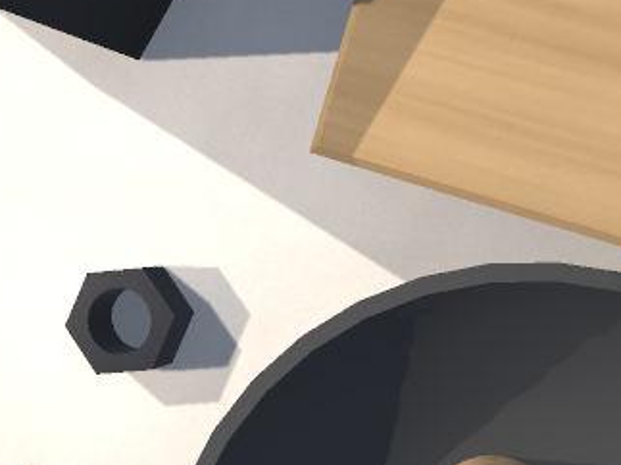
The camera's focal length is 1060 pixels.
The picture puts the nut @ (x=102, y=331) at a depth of 209mm.
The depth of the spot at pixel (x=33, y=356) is 218mm.
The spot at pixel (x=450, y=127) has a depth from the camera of 155mm.
